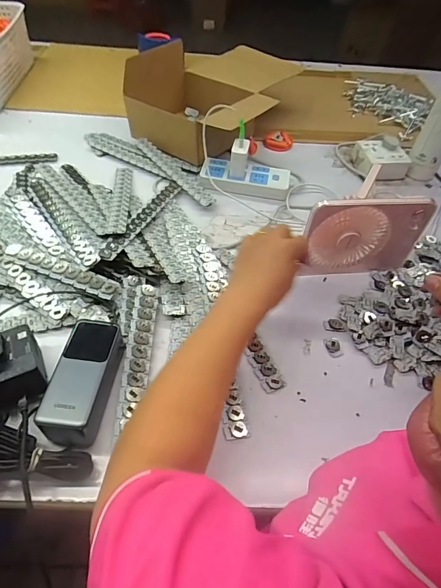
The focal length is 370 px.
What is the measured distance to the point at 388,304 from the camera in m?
0.520

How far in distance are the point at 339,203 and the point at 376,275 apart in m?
0.155

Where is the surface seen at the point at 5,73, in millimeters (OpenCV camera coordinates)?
(-494, -508, 843)

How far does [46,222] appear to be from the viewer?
1.767 feet

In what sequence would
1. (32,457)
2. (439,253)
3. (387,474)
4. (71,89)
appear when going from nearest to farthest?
(387,474) < (32,457) < (439,253) < (71,89)

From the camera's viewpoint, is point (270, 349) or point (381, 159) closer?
point (270, 349)

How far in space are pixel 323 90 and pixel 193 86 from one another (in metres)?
0.351

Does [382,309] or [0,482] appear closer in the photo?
[0,482]

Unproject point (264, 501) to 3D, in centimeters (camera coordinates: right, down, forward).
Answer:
(4.3, 20.5, 36.2)

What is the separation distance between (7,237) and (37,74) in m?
0.804

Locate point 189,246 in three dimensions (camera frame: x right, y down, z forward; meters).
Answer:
(-0.048, -0.074, 0.572)

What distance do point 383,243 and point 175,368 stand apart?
0.367m

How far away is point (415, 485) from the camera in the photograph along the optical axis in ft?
0.630

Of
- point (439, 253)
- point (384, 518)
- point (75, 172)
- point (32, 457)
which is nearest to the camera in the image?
point (384, 518)

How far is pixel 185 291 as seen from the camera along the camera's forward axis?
518 millimetres

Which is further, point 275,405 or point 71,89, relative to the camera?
point 71,89

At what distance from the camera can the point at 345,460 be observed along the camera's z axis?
280 mm

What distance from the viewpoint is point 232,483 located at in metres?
0.370

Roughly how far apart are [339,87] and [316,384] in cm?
84.5

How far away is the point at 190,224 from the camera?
607 mm

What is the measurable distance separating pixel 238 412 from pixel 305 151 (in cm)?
60.0

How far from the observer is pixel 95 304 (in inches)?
18.96

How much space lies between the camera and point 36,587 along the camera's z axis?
93.0cm
